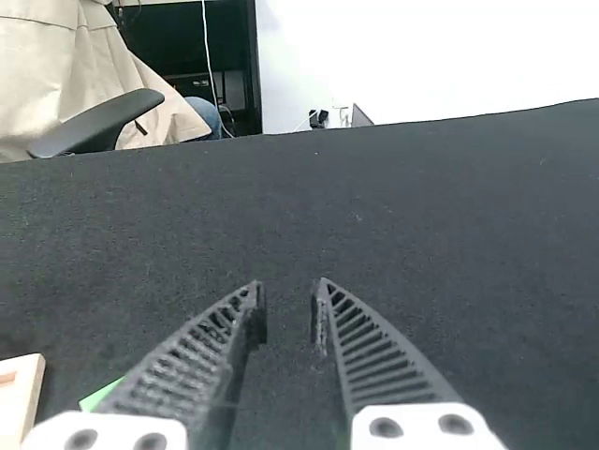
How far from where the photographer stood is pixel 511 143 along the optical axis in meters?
0.406

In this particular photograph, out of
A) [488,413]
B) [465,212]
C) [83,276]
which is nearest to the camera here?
[488,413]

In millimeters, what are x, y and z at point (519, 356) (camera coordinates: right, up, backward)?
(123, -75, -232)

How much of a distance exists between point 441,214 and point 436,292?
8.0 cm

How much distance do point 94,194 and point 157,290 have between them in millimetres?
135

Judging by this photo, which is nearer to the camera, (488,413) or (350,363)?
(350,363)

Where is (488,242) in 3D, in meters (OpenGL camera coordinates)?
(0.137, -0.016, -0.302)

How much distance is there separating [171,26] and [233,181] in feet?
3.031

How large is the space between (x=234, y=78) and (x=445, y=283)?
1.187 metres

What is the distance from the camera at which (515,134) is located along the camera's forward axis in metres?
0.418

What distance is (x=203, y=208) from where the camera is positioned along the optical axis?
0.341 m

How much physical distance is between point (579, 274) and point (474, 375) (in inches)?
4.50

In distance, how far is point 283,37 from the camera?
1.177 m

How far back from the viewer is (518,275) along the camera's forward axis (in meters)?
0.277

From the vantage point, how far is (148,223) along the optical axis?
33.0 cm

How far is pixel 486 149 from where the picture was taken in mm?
398

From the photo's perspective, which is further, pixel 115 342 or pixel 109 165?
pixel 109 165

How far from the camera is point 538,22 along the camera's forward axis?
0.742 metres

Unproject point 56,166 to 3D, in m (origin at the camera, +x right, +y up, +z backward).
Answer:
(-0.222, 0.049, -0.399)

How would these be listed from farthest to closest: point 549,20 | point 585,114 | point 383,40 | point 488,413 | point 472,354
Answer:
point 383,40, point 549,20, point 585,114, point 472,354, point 488,413

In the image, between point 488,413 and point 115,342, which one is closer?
point 488,413

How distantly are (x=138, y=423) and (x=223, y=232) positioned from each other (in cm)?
24.5

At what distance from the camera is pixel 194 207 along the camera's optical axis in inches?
13.49
